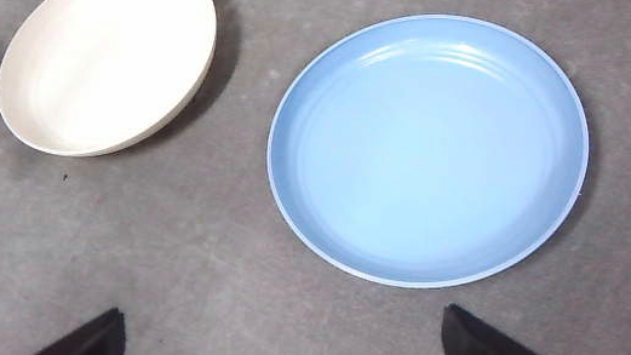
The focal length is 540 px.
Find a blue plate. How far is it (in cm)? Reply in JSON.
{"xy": [428, 141], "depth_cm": 37.4}
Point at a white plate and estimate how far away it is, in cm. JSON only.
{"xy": [110, 56], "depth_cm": 47.8}
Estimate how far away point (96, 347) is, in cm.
10.5
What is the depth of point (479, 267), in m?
0.321
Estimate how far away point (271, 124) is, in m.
0.416
